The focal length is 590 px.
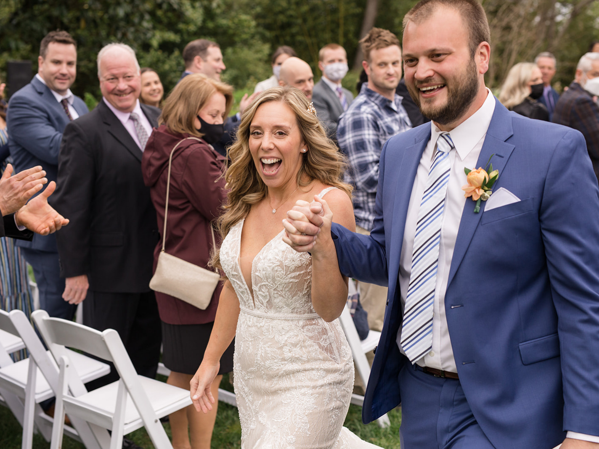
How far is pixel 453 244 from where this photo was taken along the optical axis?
1.89m

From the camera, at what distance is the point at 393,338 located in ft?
6.96

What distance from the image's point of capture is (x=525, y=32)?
57.9 feet

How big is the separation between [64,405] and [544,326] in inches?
101

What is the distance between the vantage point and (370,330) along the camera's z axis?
15.6ft

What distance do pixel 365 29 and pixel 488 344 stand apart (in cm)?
2391

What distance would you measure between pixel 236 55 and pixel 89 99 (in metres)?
7.08

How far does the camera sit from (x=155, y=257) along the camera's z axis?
3.77 meters

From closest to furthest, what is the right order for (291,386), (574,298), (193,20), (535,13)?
(574,298) → (291,386) → (193,20) → (535,13)

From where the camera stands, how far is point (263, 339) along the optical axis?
8.54 feet

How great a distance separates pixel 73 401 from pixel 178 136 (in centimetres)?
164

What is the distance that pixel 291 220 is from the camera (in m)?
1.89

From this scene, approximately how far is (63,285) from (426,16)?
3668mm

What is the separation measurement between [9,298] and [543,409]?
14.0 feet

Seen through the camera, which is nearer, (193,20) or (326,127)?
(326,127)

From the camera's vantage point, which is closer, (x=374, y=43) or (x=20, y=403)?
(x=20, y=403)

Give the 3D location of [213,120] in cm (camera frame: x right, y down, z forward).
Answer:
(-56, -68, 387)

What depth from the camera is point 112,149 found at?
3.96m

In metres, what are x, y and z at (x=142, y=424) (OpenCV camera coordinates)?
(-0.82, 1.04, 3.09)

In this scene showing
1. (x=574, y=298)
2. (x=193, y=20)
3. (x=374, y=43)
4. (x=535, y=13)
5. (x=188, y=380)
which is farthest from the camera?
(x=535, y=13)

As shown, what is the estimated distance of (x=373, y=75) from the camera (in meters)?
4.92

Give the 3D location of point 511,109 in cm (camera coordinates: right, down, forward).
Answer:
(236, -128, 664)

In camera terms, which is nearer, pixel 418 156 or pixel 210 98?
pixel 418 156
